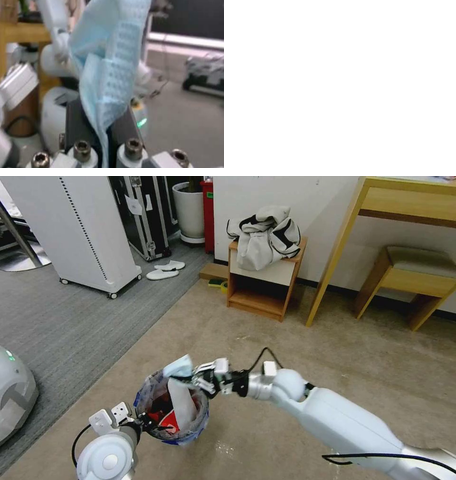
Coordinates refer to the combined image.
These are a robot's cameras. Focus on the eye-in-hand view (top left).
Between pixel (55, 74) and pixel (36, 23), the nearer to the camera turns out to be pixel (55, 74).
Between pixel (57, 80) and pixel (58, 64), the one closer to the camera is pixel (58, 64).
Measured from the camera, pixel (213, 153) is 132 cm away.
